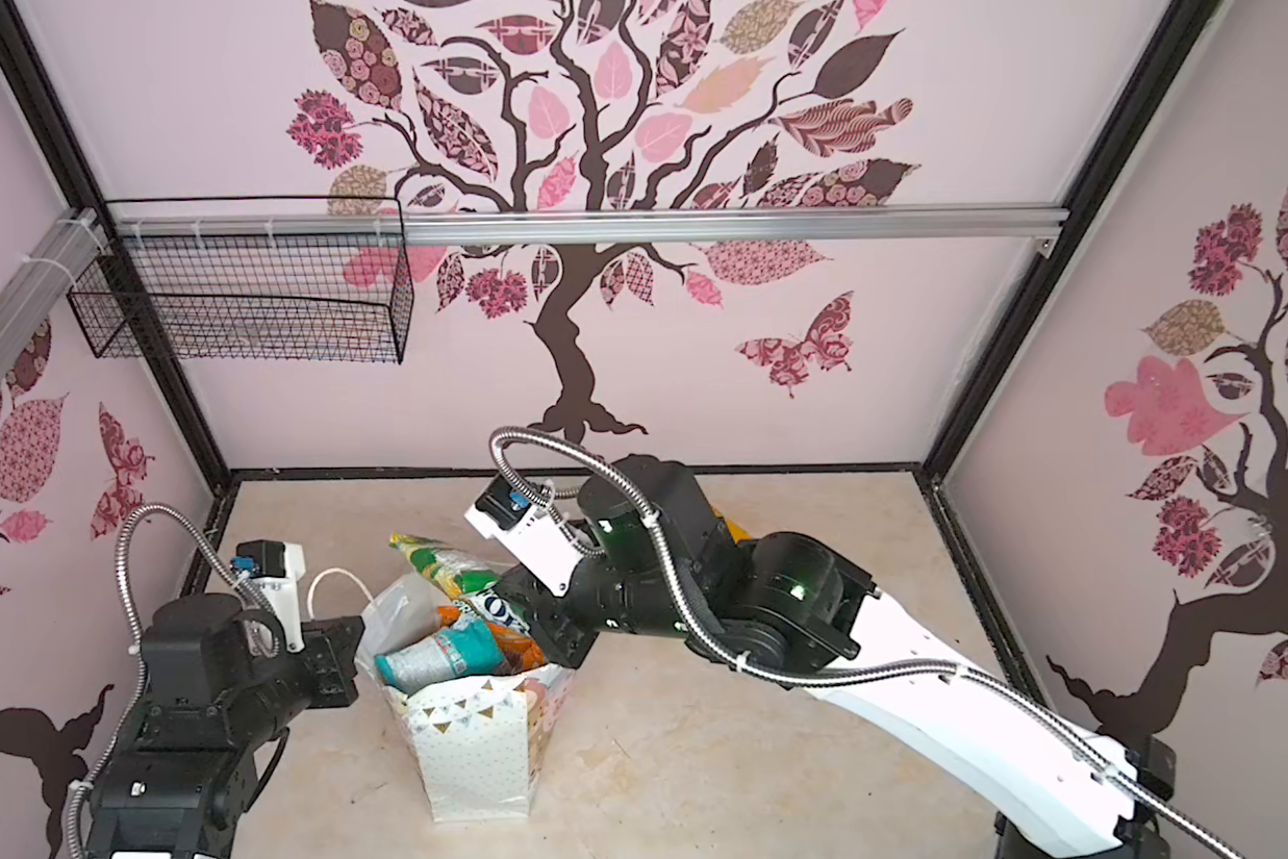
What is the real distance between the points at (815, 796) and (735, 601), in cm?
57.1
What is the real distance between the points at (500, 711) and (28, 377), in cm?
62.5
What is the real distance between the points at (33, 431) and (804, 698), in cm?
95.8
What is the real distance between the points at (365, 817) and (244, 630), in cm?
44.9
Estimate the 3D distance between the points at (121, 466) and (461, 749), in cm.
61.9
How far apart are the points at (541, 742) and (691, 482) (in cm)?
43.6
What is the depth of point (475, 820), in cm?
87.4
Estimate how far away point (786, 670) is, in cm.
44.5
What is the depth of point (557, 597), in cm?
54.0
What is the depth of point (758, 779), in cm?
90.9
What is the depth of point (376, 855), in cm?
85.6
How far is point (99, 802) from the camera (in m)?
0.46
